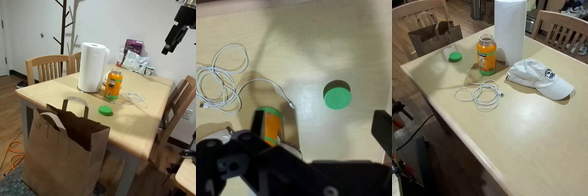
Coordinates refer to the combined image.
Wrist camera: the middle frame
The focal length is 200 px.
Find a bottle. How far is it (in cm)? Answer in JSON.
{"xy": [272, 125], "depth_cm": 50.3}
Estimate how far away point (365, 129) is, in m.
0.59
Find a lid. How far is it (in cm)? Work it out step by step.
Pixel: (338, 98)
Edge pixels: (324, 98), (351, 98)
Span in the image = 351 - 324 = 27 px
True span ~ 6.9 cm
Distance = focal length * true span / span in the image = 200 * 6.9 / 27 = 51.1 cm
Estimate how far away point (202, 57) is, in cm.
49.5
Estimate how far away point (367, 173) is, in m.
0.09
